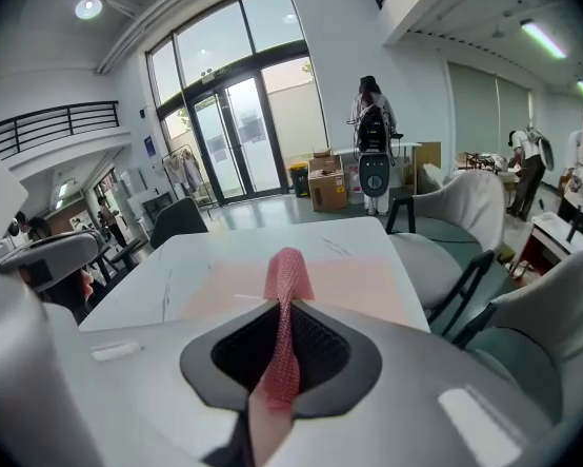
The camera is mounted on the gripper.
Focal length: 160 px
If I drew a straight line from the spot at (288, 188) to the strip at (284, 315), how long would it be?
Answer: 302 centimetres
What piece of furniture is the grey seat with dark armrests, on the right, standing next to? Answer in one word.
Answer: Table
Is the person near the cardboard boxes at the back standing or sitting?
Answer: The person near the cardboard boxes is standing.
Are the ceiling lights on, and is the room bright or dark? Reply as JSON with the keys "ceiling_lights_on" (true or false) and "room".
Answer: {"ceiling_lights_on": true, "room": "bright"}
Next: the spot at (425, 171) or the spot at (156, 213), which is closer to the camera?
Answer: the spot at (425, 171)
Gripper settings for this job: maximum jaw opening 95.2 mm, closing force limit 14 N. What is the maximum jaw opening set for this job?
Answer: 95.2 mm
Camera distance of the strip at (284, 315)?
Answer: 10 centimetres
